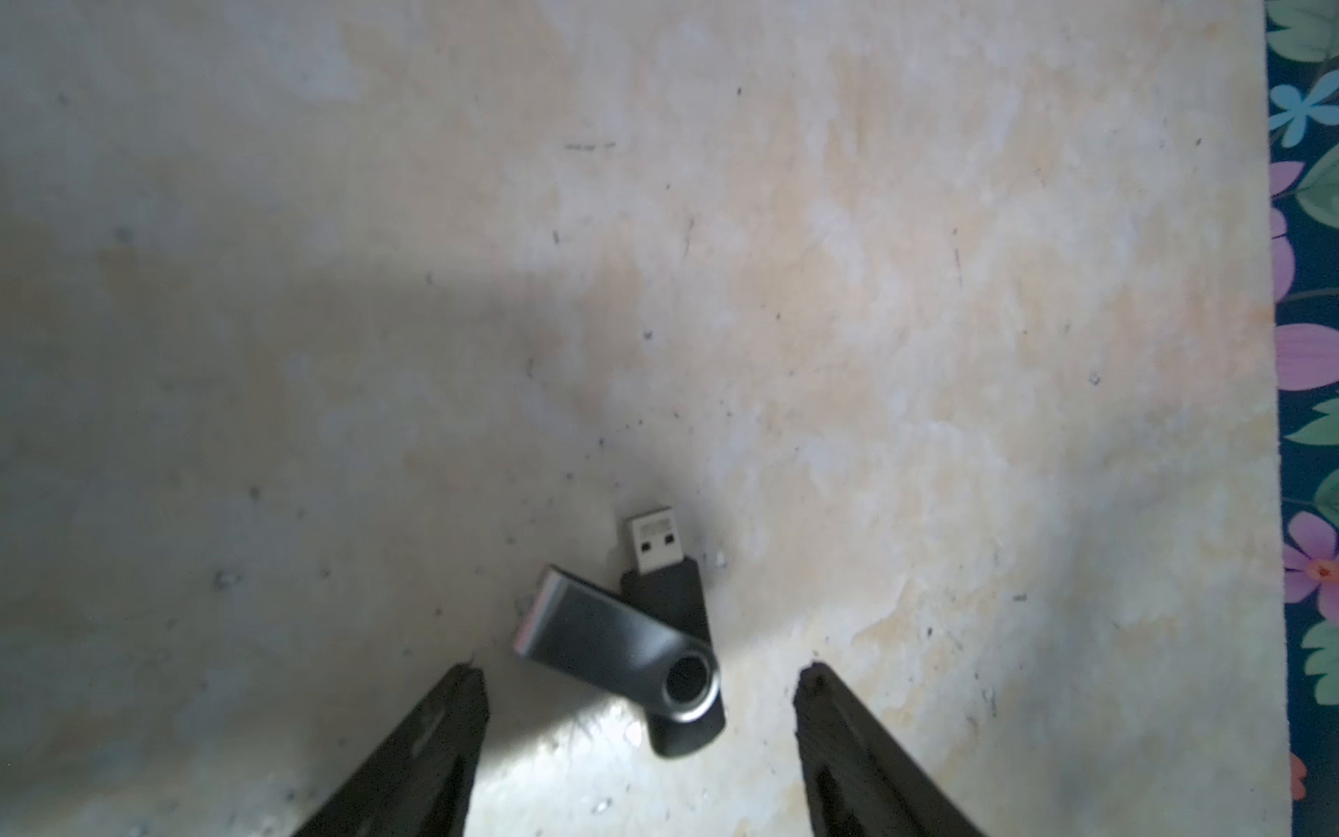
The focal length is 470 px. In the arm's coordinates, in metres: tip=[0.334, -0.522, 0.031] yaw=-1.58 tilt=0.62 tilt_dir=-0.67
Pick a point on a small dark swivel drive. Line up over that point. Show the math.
Small dark swivel drive: at (662, 588)
Spot straight below the gripper: (651, 685)
Error right in the image ≈ 0.005 m
Error up in the image ≈ 0.016 m
Image right, in the arm's axes = (cos(yaw), sin(yaw)) = (cos(-1.58), sin(-1.58)) = (-0.009, -1.000)
Image up, in the arm's axes = (-sin(yaw), cos(yaw)) = (1.000, -0.009)
Move = error right · image right + error up · image up = 0.005 · (-0.009, -1.000) + 0.016 · (1.000, -0.009) = (0.016, -0.005) m
Target = tip + move = (0.334, -0.522) + (0.016, -0.005) = (0.350, -0.527) m
Length of the move = √(0.016² + (-0.005)²) = 0.017 m
Lined up to begin with (within 0.02 m)? 0.017 < 0.02, so yes
